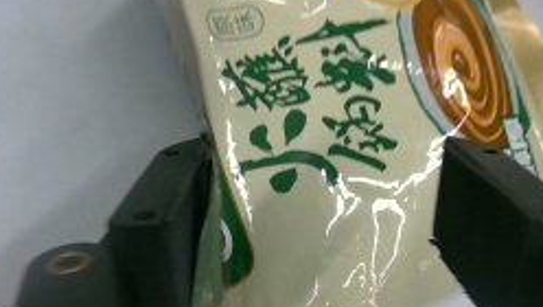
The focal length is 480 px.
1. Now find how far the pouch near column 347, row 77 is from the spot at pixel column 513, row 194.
Around 7.1 cm
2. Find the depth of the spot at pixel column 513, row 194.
Around 8.1 cm
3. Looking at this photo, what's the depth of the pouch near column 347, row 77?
Around 14.2 cm
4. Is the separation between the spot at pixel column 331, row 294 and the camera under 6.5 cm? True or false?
False
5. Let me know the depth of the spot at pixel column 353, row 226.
Around 13.6 cm
